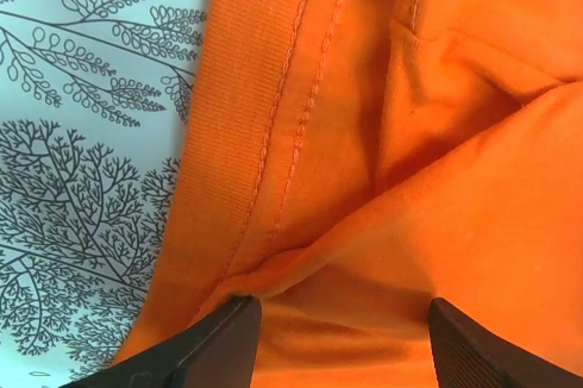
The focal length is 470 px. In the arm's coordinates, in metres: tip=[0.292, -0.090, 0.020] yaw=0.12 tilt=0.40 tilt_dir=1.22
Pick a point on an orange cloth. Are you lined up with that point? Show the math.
Orange cloth: at (497, 138)
Going straight down, the gripper lands at: (339, 307)
Offset right in the picture ≈ 0.039 m
Offset up in the picture ≈ 0.056 m
Picture right, in the arm's axes = (cos(yaw), sin(yaw)) = (cos(0.12), sin(0.12)) = (0.993, 0.120)
Picture up, in the arm's axes = (-sin(yaw), cos(yaw)) = (-0.120, 0.993)
Move = offset right * picture right + offset up * picture up = 0.039 * (0.993, 0.120) + 0.056 * (-0.120, 0.993) = (0.032, 0.060) m
New position = tip + move = (0.292, -0.090) + (0.032, 0.060) = (0.324, -0.030) m
Distance to move = sqrt(0.032^2 + 0.060^2) = 0.068 m
Lined up (within 0.02 m)? 0.068 >= 0.02, so no
